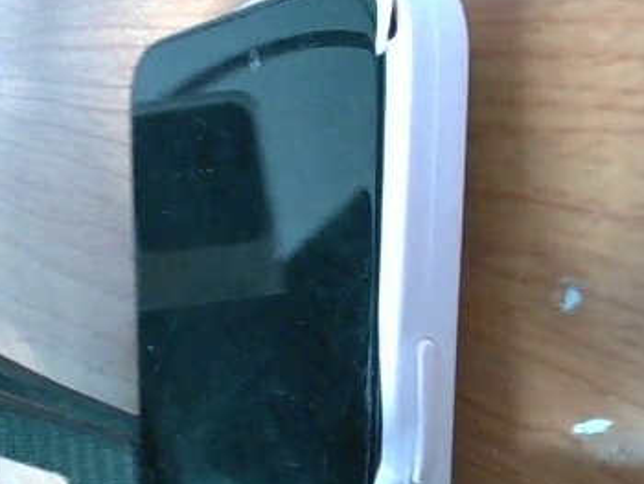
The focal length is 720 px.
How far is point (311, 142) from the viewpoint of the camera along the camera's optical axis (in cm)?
9.9

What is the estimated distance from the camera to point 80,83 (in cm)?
20.7

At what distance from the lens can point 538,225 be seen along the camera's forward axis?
3.70 inches

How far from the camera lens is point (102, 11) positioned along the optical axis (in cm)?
19.4

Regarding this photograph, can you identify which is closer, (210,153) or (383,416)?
(383,416)

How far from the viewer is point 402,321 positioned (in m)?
0.086

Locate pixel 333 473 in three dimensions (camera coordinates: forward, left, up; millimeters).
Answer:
(95, -2, -31)

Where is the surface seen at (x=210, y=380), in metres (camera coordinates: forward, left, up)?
(0.119, 0.019, -0.023)

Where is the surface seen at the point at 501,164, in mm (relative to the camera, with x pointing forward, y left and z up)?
(98, -24, 10)

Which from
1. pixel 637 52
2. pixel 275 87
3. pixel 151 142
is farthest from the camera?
pixel 151 142

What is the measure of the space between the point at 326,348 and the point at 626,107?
0.154 feet

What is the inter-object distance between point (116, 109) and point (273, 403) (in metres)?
0.112

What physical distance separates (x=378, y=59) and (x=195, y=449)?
0.072m

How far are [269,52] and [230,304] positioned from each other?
0.038m

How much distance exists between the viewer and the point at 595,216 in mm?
88

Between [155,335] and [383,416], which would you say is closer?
[383,416]

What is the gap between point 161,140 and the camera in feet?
0.420

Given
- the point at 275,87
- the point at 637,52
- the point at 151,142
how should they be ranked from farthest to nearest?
the point at 151,142
the point at 275,87
the point at 637,52

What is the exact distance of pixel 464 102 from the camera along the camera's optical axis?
0.294 feet

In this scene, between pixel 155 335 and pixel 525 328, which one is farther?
pixel 155 335

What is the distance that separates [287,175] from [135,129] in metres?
0.045

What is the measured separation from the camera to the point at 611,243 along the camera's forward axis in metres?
0.086

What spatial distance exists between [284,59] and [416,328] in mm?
43
